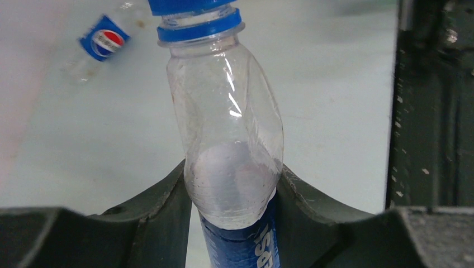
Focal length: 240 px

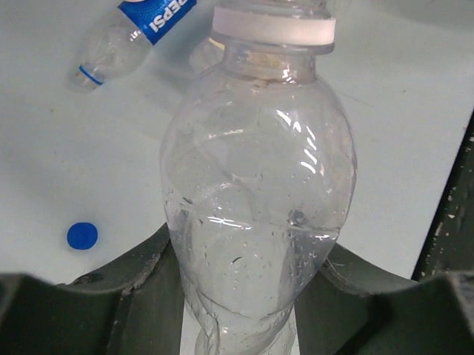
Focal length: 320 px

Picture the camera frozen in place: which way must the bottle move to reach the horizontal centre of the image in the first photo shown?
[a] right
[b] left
[a] right
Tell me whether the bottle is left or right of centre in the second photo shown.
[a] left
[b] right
[a] left
